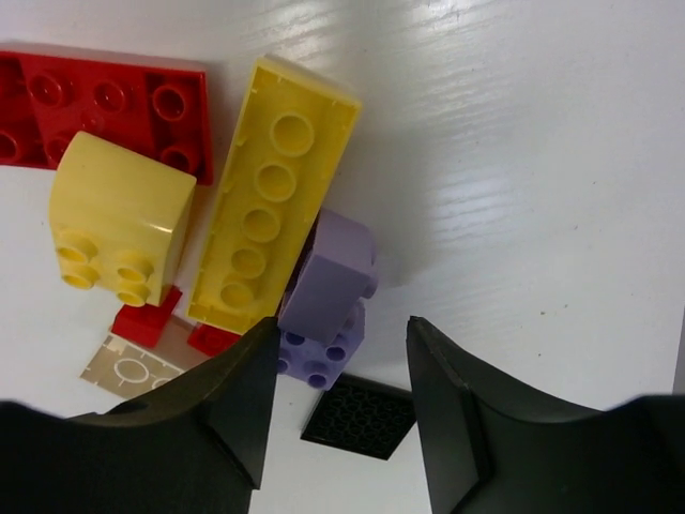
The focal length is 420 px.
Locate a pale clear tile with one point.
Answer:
(128, 369)

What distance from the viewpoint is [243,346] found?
0.363ft

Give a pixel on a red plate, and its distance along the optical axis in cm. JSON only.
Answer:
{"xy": [107, 107], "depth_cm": 11.0}

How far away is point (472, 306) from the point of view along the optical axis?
16.9 centimetres

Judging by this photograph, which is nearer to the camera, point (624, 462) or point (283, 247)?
point (624, 462)

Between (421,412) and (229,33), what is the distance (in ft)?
0.393

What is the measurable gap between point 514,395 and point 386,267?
87mm

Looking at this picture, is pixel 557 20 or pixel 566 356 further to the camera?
pixel 566 356

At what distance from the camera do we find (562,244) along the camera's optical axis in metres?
0.153

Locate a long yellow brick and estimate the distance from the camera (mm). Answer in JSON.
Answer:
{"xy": [268, 193], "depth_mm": 131}

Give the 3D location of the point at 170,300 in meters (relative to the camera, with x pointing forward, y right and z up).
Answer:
(0.160, -0.068, -0.014)

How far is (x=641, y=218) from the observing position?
148 millimetres

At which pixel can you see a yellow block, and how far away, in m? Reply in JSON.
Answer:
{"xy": [118, 214], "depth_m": 0.113}

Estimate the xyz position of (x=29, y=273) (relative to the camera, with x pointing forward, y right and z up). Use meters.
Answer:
(0.163, -0.126, -0.004)

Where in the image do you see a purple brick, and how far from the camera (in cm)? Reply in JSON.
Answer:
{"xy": [326, 284], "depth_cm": 12.8}

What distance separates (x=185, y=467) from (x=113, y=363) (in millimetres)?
118

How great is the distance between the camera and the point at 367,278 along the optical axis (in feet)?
0.412

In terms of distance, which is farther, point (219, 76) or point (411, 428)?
point (411, 428)

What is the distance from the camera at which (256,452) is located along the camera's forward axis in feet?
0.351

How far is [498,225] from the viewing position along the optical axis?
150 mm

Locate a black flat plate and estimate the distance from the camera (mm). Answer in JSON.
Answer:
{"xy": [359, 418], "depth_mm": 199}

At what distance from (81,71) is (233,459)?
0.337 feet

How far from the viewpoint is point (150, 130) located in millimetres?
115
